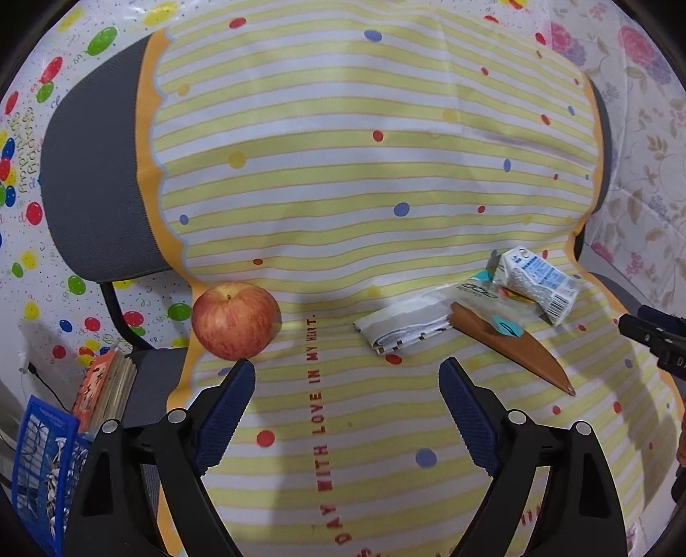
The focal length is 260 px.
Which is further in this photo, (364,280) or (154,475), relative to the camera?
(364,280)

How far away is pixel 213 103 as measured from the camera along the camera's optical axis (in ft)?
0.491

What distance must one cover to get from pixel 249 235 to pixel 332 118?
0.395ft

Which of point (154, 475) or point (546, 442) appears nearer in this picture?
point (546, 442)

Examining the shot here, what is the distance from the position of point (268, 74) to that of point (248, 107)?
0.032m

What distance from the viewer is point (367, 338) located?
0.236 meters

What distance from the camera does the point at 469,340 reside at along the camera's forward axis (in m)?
0.223

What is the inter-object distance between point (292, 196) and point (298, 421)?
17.5 cm

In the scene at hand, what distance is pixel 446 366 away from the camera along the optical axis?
0.347 ft

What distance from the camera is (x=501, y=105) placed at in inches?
7.27

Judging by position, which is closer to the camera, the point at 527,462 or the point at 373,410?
the point at 527,462

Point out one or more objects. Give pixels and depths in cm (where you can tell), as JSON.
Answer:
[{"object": "yellow striped cloth", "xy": [365, 180], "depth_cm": 20.1}, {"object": "red apple", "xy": [234, 321], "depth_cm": 20.6}, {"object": "blue basket", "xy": [39, 463]}, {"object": "brown cone-shaped wrapper", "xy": [510, 349], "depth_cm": 19.8}, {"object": "grey office chair", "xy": [94, 180]}]

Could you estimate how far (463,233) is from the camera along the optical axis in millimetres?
264

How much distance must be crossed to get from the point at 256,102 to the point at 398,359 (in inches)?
9.69

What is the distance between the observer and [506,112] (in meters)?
0.188

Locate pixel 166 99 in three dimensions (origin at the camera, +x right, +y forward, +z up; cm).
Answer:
(-15.3, 14.0, 16.4)

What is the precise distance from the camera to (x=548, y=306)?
22.5 centimetres

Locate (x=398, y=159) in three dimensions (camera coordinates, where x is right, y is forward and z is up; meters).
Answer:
(0.043, 0.195, 0.109)
